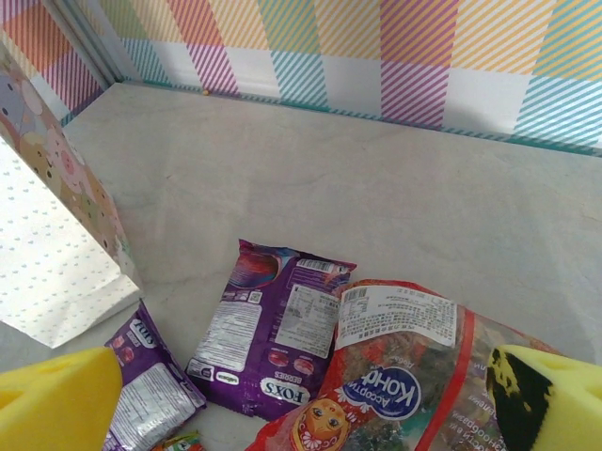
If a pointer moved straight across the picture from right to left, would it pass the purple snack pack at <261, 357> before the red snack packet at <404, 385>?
no
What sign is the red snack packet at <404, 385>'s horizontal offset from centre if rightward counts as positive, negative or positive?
positive
